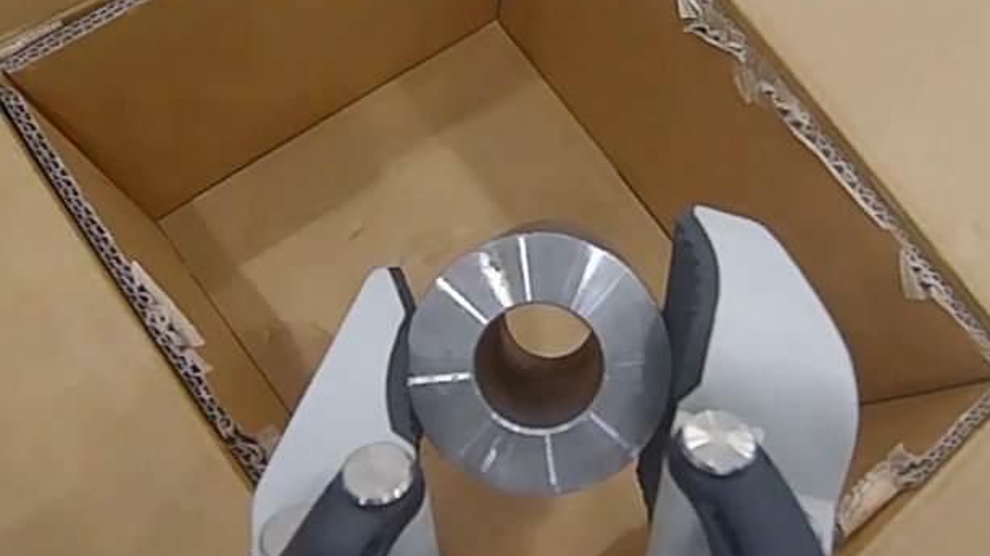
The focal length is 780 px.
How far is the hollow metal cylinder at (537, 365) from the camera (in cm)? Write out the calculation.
Real span ≈ 3.7 cm
Opposite edges: (469, 475), (608, 252)
Apparent span = √((608 - 469)² + (475 - 252)²) = 263 px
Depth = focal length · real span / apparent span = 780 · 3.7 / 263 = 11.0 cm
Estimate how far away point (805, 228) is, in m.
0.331
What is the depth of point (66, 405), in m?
0.218
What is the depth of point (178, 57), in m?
0.302
